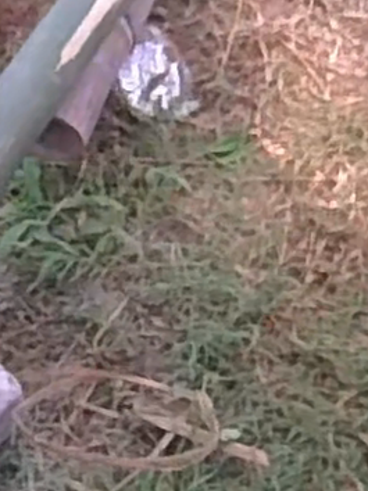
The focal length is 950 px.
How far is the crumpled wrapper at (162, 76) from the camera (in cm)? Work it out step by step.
Endpoints: (159, 34), (158, 118)
True size ≈ 8.6 cm
Size in pixels = √((159 - 158)² + (118 - 34)²) = 84 px
Distance = focal length · true size / size in pixels = 950 · 8.6 / 84 = 97.3 cm
